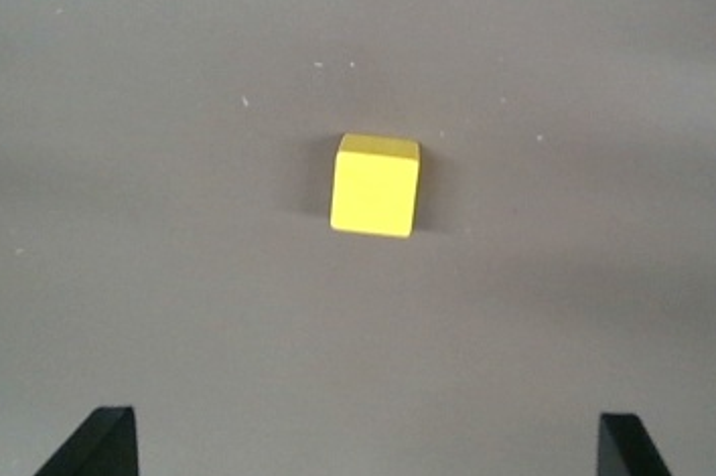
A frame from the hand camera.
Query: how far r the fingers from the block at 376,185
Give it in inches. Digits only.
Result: 12.5
